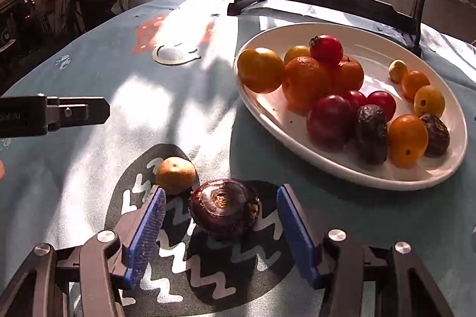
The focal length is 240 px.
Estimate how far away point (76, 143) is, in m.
0.21
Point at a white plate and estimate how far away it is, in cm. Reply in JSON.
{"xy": [370, 49], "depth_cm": 26.4}
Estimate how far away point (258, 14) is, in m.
0.40
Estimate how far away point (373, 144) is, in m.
0.14
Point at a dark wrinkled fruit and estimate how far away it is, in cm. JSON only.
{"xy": [225, 207], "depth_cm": 13.6}
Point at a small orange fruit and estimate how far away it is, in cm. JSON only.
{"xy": [259, 66], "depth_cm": 18.3}
